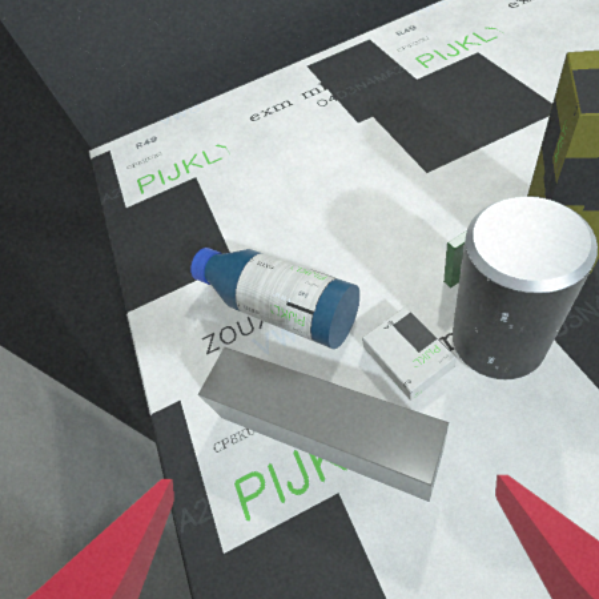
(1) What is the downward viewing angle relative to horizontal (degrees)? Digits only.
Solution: 55
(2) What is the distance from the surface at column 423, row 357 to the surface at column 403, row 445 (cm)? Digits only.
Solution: 7.9
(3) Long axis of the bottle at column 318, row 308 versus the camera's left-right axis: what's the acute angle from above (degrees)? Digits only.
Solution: 29
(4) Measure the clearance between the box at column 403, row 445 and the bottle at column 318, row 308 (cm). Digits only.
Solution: 3.4
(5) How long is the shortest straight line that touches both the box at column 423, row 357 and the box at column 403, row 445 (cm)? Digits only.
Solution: 2.2
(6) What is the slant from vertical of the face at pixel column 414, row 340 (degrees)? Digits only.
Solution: 90
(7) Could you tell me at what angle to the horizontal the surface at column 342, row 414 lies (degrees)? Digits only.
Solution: 0
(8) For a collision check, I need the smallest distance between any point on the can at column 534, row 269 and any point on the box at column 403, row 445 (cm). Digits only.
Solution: 5.7
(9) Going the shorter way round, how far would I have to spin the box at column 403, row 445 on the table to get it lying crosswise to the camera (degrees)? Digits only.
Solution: 24
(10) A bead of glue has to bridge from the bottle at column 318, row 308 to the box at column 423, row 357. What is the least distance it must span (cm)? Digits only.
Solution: 1.7
